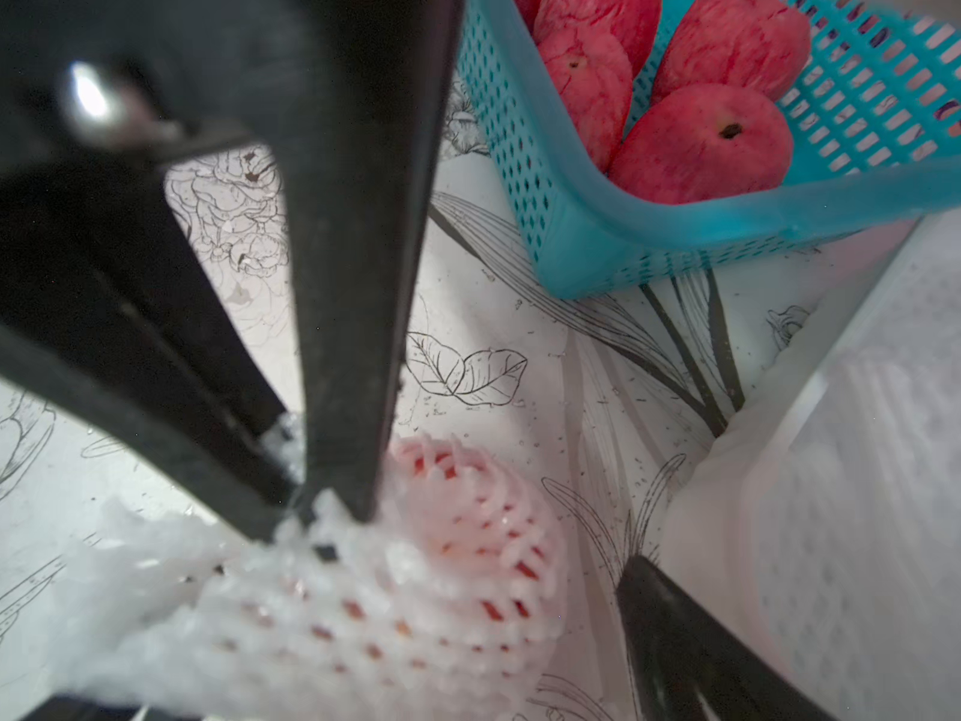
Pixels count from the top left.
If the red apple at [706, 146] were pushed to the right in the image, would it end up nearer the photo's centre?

no

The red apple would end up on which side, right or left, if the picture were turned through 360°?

right

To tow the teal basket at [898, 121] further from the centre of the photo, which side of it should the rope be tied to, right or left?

right

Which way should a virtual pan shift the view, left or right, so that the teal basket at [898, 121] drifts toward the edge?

left

